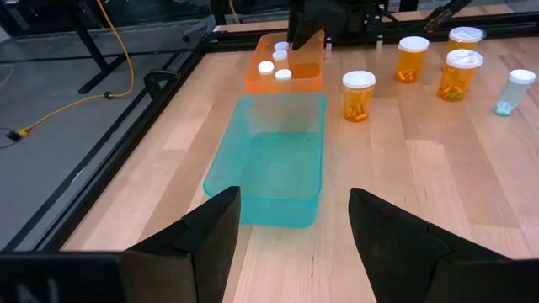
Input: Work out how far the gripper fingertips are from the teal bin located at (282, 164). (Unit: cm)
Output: 28.0
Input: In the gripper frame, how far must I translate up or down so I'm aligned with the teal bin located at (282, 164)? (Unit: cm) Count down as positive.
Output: 9.1
